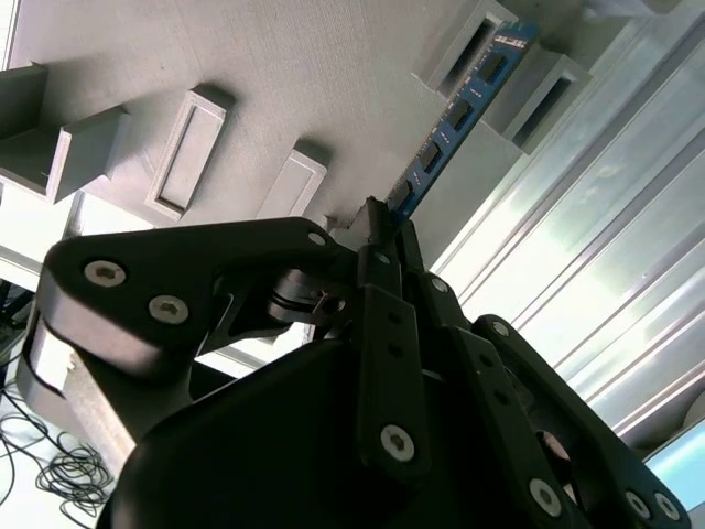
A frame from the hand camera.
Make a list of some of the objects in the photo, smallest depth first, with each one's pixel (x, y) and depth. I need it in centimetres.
1. gray slotted block: [451, 50]; 15.5 cm
2. gray slotted block: [544, 85]; 15.9 cm
3. gray slotted block: [201, 119]; 17.9 cm
4. gray open box: [52, 163]; 18.0 cm
5. gray slotted block: [301, 175]; 19.1 cm
6. black cable bundle: [78, 475]; 151.0 cm

